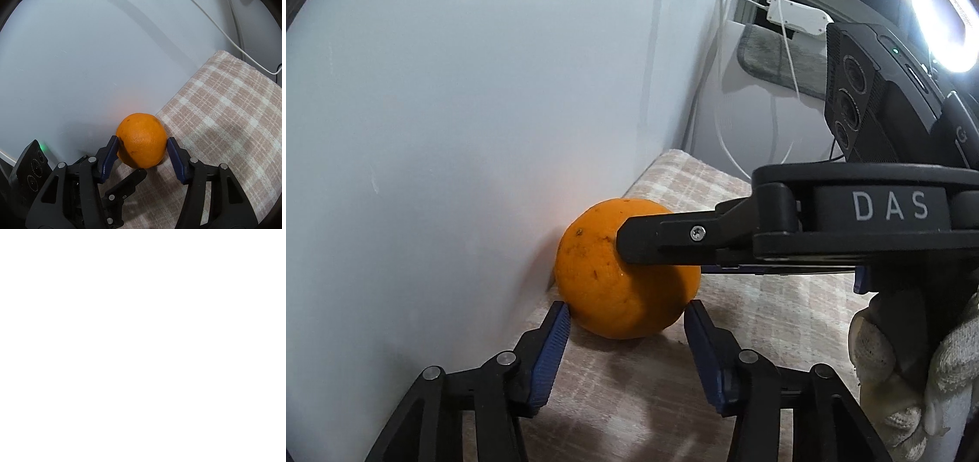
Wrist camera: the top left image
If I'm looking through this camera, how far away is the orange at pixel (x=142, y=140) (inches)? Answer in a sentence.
From the viewpoint of this photo, the orange at pixel (x=142, y=140) is 4.1 in away.
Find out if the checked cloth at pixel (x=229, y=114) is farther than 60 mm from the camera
yep
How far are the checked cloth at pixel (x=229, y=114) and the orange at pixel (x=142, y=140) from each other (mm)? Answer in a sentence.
The vector from the checked cloth at pixel (x=229, y=114) to the orange at pixel (x=142, y=140) has a length of 93 mm.
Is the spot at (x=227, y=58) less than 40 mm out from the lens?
nope
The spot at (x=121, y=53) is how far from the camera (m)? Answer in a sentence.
The depth of the spot at (x=121, y=53) is 0.084 m.
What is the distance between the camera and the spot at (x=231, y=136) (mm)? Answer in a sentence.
From the viewpoint of this photo, the spot at (x=231, y=136) is 73 mm away.
